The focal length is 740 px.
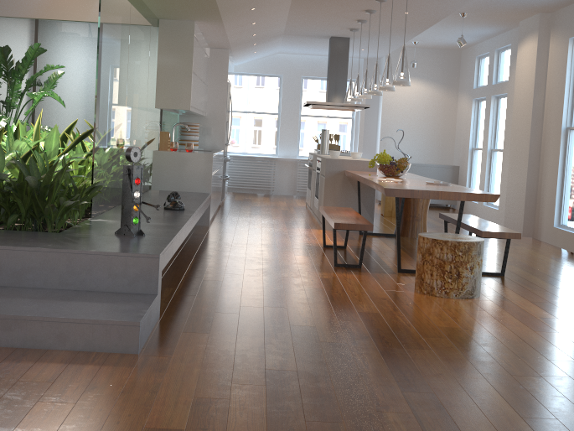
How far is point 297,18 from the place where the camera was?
9185 mm

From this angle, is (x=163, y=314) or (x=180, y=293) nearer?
(x=163, y=314)

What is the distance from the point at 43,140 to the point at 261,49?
6352 mm

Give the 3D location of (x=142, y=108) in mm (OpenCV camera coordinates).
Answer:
(-1453, -1076, 7416)

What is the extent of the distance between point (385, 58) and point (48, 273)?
9731 millimetres

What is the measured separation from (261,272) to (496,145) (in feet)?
21.2

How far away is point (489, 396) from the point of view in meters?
3.21

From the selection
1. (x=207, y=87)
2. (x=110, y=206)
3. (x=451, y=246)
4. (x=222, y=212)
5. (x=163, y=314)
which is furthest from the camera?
(x=207, y=87)

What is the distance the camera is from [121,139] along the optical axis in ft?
20.8

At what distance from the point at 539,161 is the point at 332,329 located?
19.0 feet

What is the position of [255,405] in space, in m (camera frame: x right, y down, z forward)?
(-0.12, 0.74, 2.92)

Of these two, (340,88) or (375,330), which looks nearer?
(375,330)

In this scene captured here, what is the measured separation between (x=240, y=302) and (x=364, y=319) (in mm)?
791

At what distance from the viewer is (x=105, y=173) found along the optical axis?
5771 mm

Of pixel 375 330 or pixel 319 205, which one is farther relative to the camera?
pixel 319 205

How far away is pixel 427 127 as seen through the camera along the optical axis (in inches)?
508

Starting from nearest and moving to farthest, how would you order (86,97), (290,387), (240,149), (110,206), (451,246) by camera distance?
1. (290,387)
2. (451,246)
3. (110,206)
4. (86,97)
5. (240,149)

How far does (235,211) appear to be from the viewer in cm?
1007

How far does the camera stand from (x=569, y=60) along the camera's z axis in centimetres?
834

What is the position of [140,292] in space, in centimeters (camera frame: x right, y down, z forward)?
(-80, 42, 404)

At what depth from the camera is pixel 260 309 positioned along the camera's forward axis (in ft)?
14.8

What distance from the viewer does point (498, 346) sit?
4.01m

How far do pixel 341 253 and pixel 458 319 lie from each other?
2406mm
